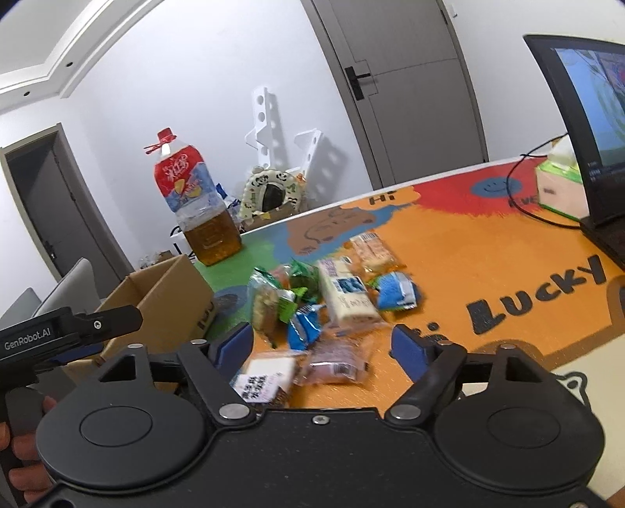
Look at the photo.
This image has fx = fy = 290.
Input: Is the camera closer to the surface at column 95, row 194 than to the surface at column 475, row 298?
A. Yes
B. No
Output: B.
Input: Where along the depth axis is the surface at column 316, row 186, counting from the camera?
A. 1.99 m
B. 3.75 m
C. 7.08 m
Output: A.
Input: How far does the camera sit from the surface at column 339, row 197?
A. 2.01 m
B. 0.97 m
Output: A.
